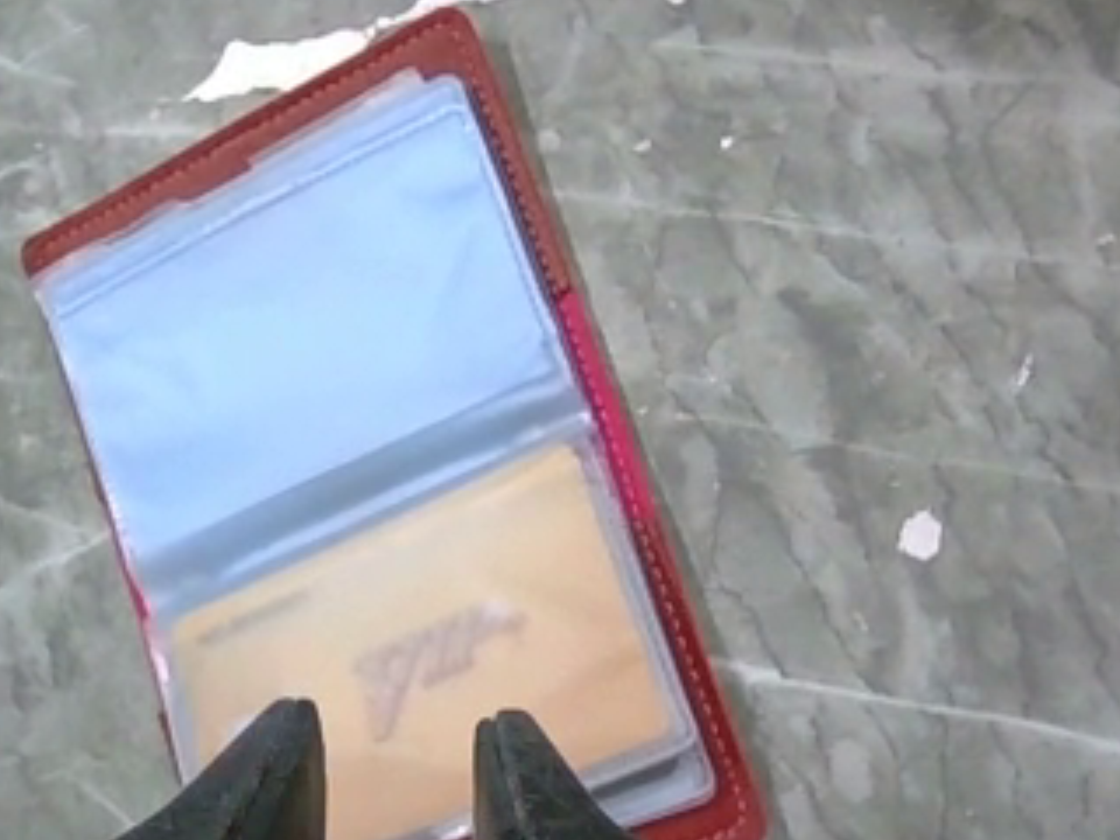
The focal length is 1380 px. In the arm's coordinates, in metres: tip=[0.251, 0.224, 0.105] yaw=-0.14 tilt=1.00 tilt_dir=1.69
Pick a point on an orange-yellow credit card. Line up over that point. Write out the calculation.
Orange-yellow credit card: pixel (488, 600)
Where the gripper would land: (621, 701)
Error right in the picture ≈ -0.024 m
Error up in the picture ≈ 0.017 m
Picture right, in the arm's axes = (cos(yaw), sin(yaw)) = (cos(-0.14), sin(-0.14)) = (0.990, -0.140)
Picture up, in the arm's axes = (-sin(yaw), cos(yaw)) = (0.140, 0.990)
Move = error right · picture right + error up · picture up = -0.024 · (0.990, -0.140) + 0.017 · (0.140, 0.990) = (-0.021, 0.020) m
New position = tip + move = (0.251, 0.224) + (-0.021, 0.020) = (0.230, 0.244) m
Distance to move = √((-0.021)² + 0.020²) = 0.029 m
Lined up already (within 0.02 m)? 0.029 ≥ 0.02, so no
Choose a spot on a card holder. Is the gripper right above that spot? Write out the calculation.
Card holder: pixel (358, 432)
Where the gripper would land: (621, 701)
Error right in the picture ≈ -0.049 m
Error up in the picture ≈ 0.048 m
Picture right, in the arm's axes = (cos(yaw), sin(yaw)) = (cos(-0.14), sin(-0.14)) = (0.990, -0.140)
Picture up, in the arm's axes = (-sin(yaw), cos(yaw)) = (0.140, 0.990)
Move = error right · picture right + error up · picture up = -0.049 · (0.990, -0.140) + 0.048 · (0.140, 0.990) = (-0.042, 0.054) m
New position = tip + move = (0.251, 0.224) + (-0.042, 0.054) = (0.209, 0.278) m
Distance to move = √((-0.042)² + 0.054²) = 0.068 m
Lined up (within 0.02 m)? 0.068 ≥ 0.02, so no
